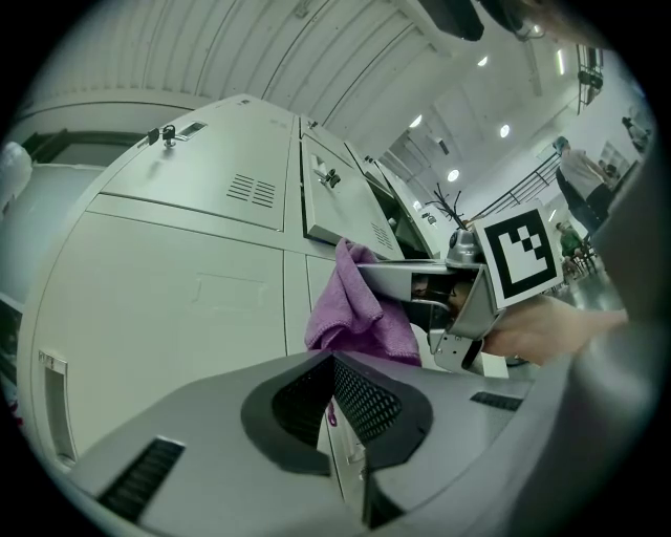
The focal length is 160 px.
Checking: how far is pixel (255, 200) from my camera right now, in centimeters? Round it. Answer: 20 centimeters.
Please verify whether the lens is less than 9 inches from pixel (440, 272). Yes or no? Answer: Yes.
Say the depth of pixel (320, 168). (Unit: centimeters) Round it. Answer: 34 centimeters.
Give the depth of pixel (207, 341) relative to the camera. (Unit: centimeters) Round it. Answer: 10 centimeters.
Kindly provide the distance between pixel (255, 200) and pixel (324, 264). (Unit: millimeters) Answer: 137 millimeters.
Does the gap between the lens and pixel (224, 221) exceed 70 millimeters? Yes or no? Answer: Yes.
